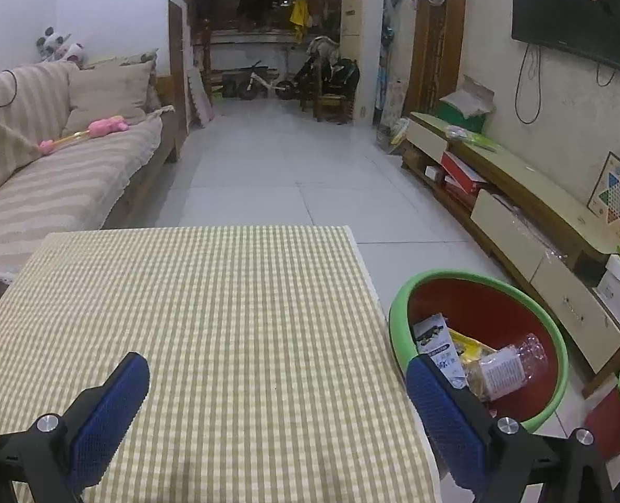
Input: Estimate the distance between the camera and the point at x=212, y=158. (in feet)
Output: 6.6
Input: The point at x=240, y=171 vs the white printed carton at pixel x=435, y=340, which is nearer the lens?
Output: white printed carton at pixel x=435, y=340
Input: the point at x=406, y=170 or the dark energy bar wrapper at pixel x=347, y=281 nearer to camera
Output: no dark energy bar wrapper visible
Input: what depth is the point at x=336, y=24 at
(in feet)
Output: 11.2
